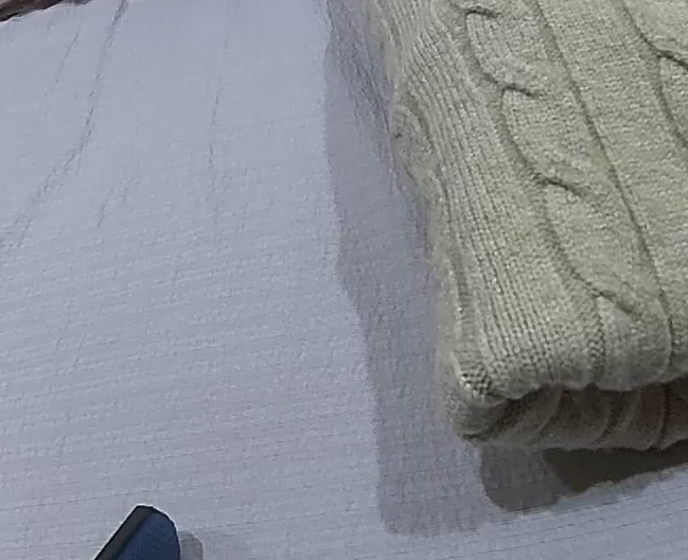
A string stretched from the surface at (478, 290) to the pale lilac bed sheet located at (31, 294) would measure 12.2 centimeters.
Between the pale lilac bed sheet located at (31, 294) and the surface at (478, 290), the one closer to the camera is the surface at (478, 290).
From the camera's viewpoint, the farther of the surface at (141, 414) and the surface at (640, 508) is the surface at (141, 414).
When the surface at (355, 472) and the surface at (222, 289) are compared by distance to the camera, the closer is the surface at (355, 472).
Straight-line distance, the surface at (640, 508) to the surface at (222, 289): 10.1 centimeters.
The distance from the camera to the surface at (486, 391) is 8.9 centimeters.
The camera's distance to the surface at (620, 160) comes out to 9.7 centimeters.
